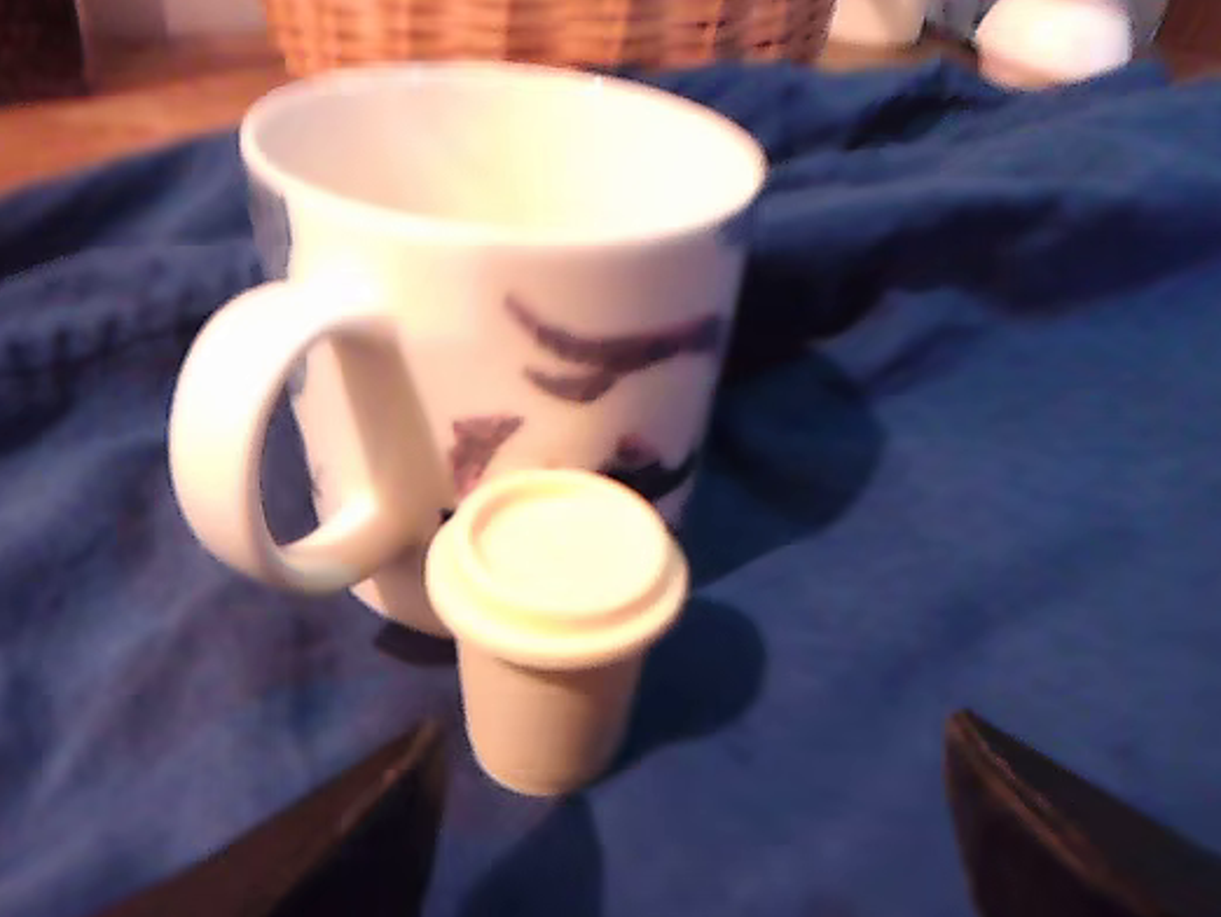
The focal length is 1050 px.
Sorting by position in the frame with the highest in the image listed first, which of the cup at pixel <555, 571> or the mug at pixel <504, 244> comes first?
the mug

Scanning the photo from top to bottom, do you reach the cup at pixel <555, 571> before the mug at pixel <504, 244>?
no

Hit the blue cloth at pixel <1049, 473> from its right side, as seen in the image: would it move toward the picture's middle?
yes

